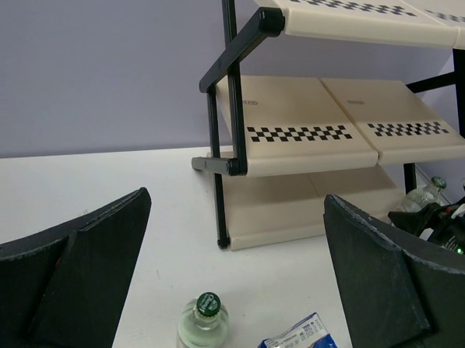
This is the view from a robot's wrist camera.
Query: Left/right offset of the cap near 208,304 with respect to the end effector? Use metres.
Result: left 0.039
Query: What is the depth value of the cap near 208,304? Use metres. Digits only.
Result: 0.339
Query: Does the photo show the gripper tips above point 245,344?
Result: yes
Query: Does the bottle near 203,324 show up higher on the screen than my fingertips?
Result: no
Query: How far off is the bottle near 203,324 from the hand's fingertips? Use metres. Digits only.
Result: 0.254
